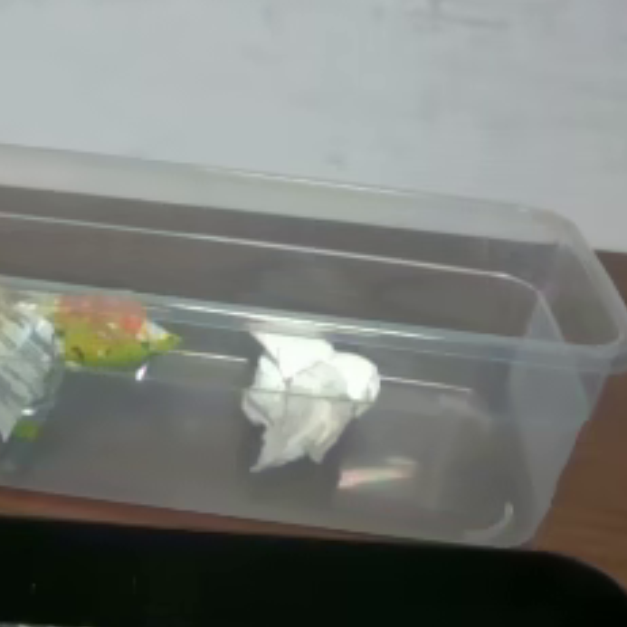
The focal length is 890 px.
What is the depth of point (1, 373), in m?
0.32
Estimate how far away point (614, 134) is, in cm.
57.3
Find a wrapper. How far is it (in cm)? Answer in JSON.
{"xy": [12, 346], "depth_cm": 31.0}
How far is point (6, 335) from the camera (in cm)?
30.8
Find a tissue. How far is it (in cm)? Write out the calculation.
Pixel: (305, 400)
Edges: (242, 399), (361, 412)
Size in pixels = sqrt((361 - 242)^2 + (412 - 399)^2) = 120 px
Actual size ≈ 4.2 cm
Depth = focal length * actual size / size in pixels = 890 * 4.2 / 120 = 31.1 cm
